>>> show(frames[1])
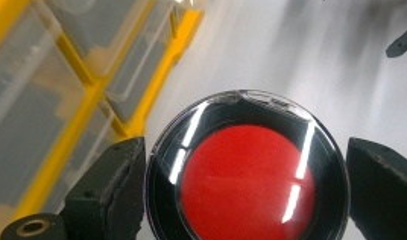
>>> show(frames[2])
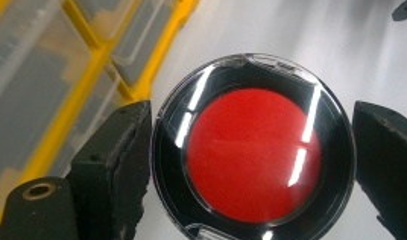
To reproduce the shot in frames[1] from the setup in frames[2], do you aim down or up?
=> up
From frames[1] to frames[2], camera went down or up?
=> down
